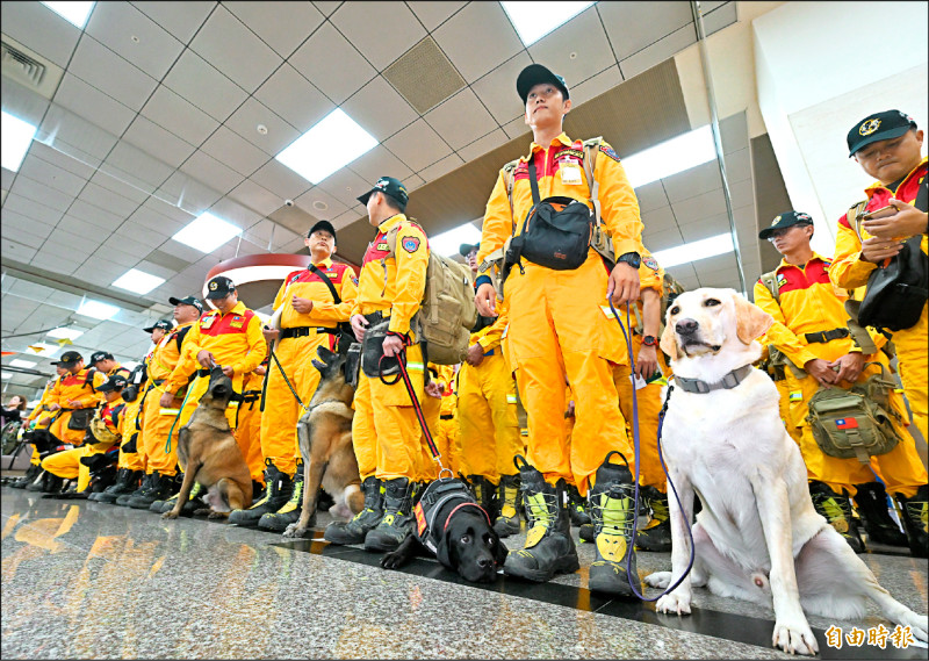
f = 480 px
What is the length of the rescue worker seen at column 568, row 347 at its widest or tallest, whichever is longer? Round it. 5 feet
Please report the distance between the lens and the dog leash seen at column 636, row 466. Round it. 4 feet
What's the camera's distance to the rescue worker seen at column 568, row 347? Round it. 5 feet
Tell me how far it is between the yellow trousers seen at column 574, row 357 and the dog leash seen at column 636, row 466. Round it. 1 foot
